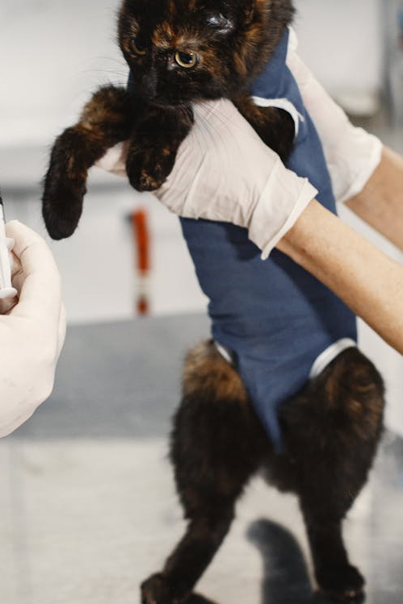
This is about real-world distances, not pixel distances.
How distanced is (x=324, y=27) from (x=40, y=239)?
263 cm

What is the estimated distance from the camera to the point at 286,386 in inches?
41.3

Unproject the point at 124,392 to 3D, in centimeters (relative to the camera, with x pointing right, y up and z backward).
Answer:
(-13, -15, -161)

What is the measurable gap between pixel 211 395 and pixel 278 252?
0.57ft

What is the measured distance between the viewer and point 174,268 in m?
2.83

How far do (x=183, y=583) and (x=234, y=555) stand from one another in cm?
10

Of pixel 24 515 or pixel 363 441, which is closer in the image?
pixel 363 441

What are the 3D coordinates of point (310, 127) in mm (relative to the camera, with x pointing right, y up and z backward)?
(120, 193, -1060)

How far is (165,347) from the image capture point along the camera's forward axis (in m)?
1.81

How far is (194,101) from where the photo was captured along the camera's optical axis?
3.40ft

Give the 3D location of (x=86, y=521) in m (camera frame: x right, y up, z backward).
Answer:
(-0.14, -0.27, -1.21)

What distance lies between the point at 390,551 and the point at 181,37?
0.63 metres

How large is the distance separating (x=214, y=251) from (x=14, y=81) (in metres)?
2.43

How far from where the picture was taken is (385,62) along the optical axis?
11.0ft

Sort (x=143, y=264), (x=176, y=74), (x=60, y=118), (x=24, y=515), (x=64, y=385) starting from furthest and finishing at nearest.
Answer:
(x=60, y=118) > (x=143, y=264) > (x=64, y=385) > (x=24, y=515) > (x=176, y=74)

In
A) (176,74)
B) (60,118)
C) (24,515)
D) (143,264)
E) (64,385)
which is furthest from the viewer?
(60,118)

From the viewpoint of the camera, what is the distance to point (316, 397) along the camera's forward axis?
3.39 feet

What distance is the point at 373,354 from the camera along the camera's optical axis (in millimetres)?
1454

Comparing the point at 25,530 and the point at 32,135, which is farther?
the point at 32,135

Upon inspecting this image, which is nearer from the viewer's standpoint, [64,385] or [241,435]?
[241,435]

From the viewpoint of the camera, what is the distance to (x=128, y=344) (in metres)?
1.83

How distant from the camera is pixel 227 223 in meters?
1.04

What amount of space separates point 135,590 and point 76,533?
0.15m
